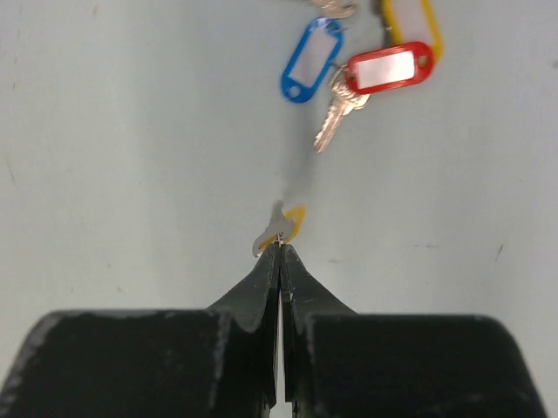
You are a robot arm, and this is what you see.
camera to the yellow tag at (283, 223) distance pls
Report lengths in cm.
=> 23.1
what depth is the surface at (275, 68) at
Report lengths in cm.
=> 20.3
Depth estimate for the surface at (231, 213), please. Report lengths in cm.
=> 23.3
